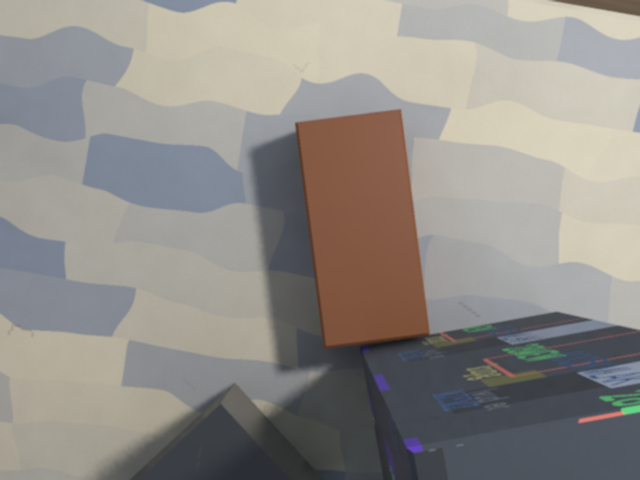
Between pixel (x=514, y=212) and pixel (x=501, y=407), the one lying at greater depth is pixel (x=514, y=212).
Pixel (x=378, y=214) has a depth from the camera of 362 mm.
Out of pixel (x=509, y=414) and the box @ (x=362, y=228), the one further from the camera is the box @ (x=362, y=228).
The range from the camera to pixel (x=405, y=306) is 362 mm.
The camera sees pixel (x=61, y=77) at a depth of 388 mm.
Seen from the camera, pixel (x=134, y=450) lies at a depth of 386 mm.
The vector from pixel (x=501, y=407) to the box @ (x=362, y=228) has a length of 162 mm.
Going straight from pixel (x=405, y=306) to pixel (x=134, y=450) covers 97 mm.
